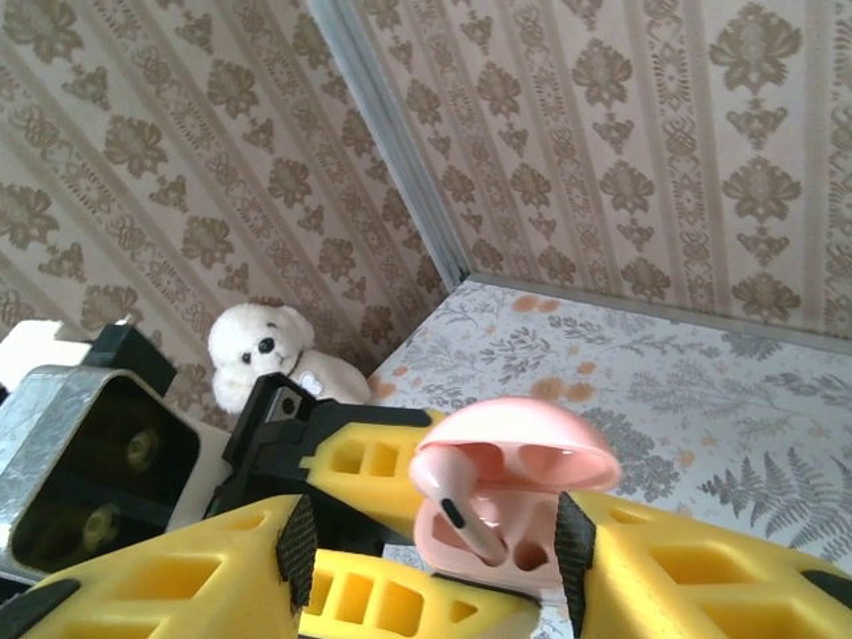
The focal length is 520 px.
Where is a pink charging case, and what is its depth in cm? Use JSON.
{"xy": [534, 451], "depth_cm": 11.6}
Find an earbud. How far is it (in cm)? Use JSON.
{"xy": [442, 471], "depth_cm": 11.6}
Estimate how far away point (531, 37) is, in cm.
55.8
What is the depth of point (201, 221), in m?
0.665
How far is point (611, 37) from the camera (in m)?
0.502
